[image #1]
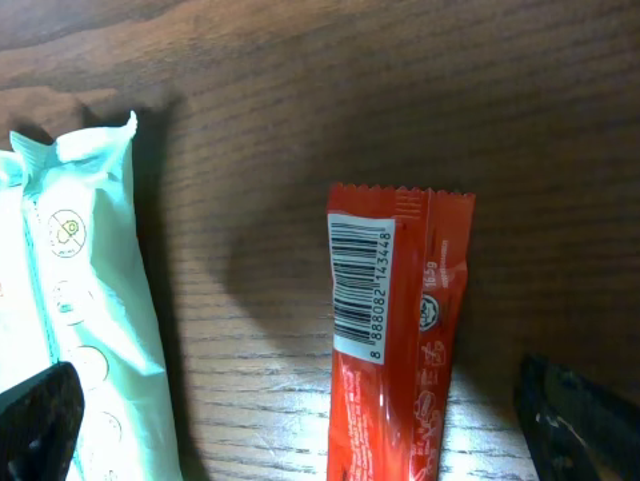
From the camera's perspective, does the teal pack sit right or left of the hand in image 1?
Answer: left
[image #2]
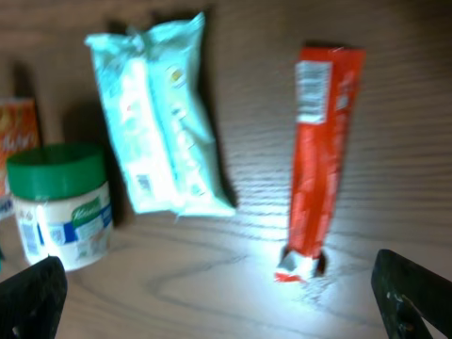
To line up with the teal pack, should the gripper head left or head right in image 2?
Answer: left
